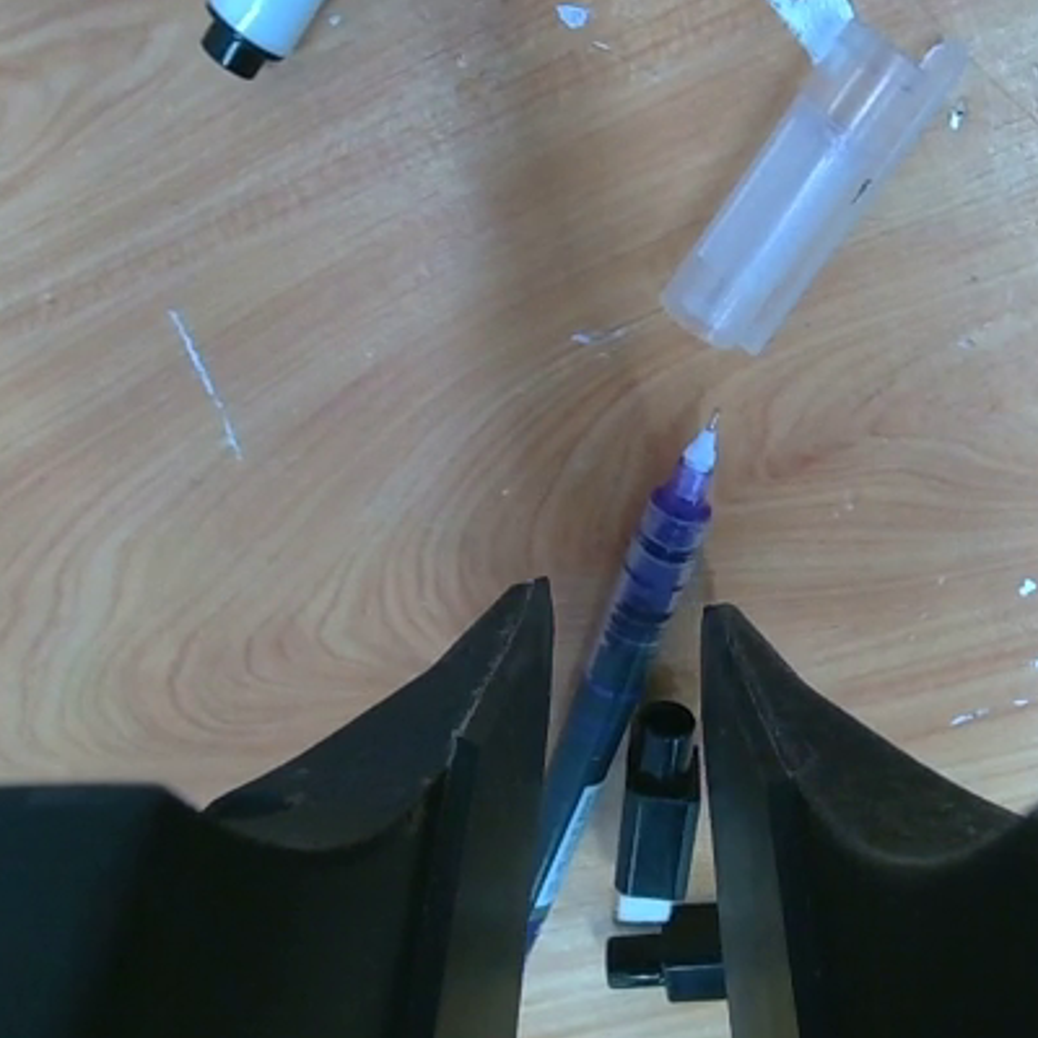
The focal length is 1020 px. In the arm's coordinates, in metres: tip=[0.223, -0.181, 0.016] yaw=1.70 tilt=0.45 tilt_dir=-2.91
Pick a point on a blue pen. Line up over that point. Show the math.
Blue pen: at (668, 533)
Going straight down, the gripper lands at: (620, 610)
Offset right in the image: about 0.007 m
Offset up in the image: about 0.014 m
Image right, in the arm's axes = (cos(yaw), sin(yaw)) = (cos(1.70), sin(1.70)) = (-0.129, 0.992)
Image up, in the arm's axes = (-sin(yaw), cos(yaw)) = (-0.992, -0.129)
Move = offset right * image right + offset up * image up = 0.007 * (-0.129, 0.992) + 0.014 * (-0.992, -0.129) = (-0.015, 0.005) m
New position = tip + move = (0.223, -0.181) + (-0.015, 0.005) = (0.208, -0.176) m
Distance to move = sqrt((-0.015)^2 + 0.005^2) = 0.016 m
Lined up before the move (within 0.02 m)? 0.016 < 0.02, so yes
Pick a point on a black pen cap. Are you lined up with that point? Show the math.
Black pen cap: at (657, 808)
Going straight down, the gripper lands at: (620, 610)
Offset right in the image: about 0.007 m
Offset up in the image: about -0.033 m
Image right, in the arm's axes = (cos(yaw), sin(yaw)) = (cos(1.70), sin(1.70)) = (-0.129, 0.992)
Image up, in the arm's axes = (-sin(yaw), cos(yaw)) = (-0.992, -0.129)
Move = offset right * image right + offset up * image up = 0.007 * (-0.129, 0.992) + (-0.033) * (-0.992, -0.129) = (0.032, 0.011) m
New position = tip + move = (0.223, -0.181) + (0.032, 0.011) = (0.255, -0.170) m
Distance to move = sqrt(0.032^2 + 0.011^2) = 0.034 m
Lined up (within 0.02 m)? 0.034 >= 0.02, so no
